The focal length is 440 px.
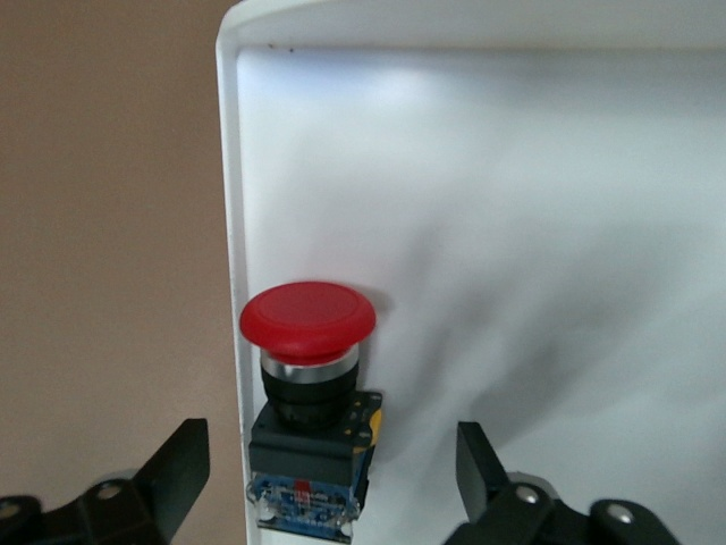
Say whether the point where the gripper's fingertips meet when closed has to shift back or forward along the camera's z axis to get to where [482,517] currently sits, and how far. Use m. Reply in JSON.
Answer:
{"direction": "back", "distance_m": 0.067}

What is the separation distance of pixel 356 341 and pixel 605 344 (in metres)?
0.110

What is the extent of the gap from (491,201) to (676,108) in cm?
7.2

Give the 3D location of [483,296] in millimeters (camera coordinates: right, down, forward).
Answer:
(52, 10, 194)

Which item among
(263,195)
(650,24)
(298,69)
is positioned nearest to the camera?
(650,24)

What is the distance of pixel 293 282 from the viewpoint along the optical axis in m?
0.207

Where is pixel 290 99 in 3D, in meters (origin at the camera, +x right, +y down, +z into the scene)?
(-0.032, -0.074, 0.186)

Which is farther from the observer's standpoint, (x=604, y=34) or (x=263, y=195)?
(x=263, y=195)

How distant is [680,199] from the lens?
0.167 metres

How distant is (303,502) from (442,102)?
0.166 m

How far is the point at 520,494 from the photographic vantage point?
0.105 meters

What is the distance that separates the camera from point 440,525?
237 mm

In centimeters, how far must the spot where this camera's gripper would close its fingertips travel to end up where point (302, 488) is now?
2.7

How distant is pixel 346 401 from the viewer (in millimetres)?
180

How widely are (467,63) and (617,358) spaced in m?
0.140

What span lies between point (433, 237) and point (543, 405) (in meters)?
0.095

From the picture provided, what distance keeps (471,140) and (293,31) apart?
0.270 feet

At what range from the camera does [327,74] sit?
180mm

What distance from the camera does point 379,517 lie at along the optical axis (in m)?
0.244

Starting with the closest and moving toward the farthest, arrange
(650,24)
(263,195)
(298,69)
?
(650,24) < (298,69) < (263,195)

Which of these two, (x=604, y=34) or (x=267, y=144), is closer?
(x=604, y=34)

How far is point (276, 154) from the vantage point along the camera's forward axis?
0.639ft

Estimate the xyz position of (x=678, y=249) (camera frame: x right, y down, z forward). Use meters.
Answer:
(0.124, -0.010, 0.173)

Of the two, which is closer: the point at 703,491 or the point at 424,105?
the point at 424,105

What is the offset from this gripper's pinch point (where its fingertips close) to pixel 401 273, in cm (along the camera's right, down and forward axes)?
(2.7, -6.0, 3.5)

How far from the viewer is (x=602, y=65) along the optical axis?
0.160 metres

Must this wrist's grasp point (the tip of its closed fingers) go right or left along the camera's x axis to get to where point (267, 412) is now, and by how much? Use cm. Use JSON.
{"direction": "left", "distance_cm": 2.9}
